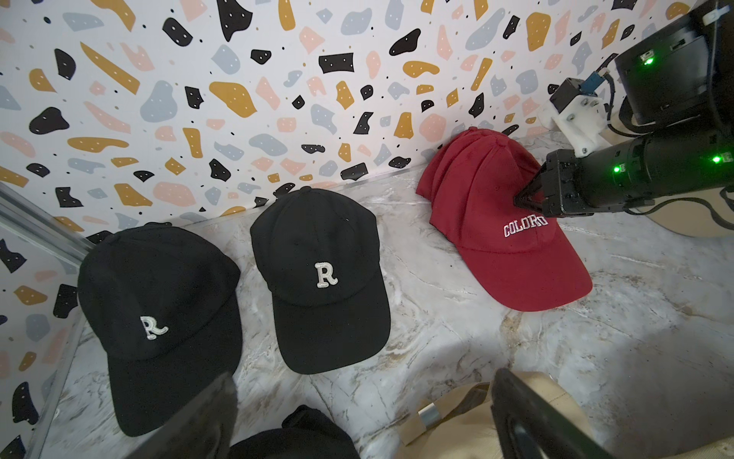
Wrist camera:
Query: What lateral correction lines the TCP up with the black cap @ [314, 233] (inches)? Answer in a sentence.
Result: It comes to 2.4 inches to the left.
Query: Could you tell me how far to the left or right the red cap @ [516, 249] is from the fingers (inches)? Tell me briefly.
Result: For the red cap @ [516, 249]: 8.8 inches to the right.
Query: Would the hand remain short of the black cap @ [314, 233] following a 4 inches forward move along its axis? (yes/no)
Result: yes
Query: Moving forward 8 inches along where it's aimed, does the hand stay short of the red cap @ [516, 249]? (yes/no)
Result: yes
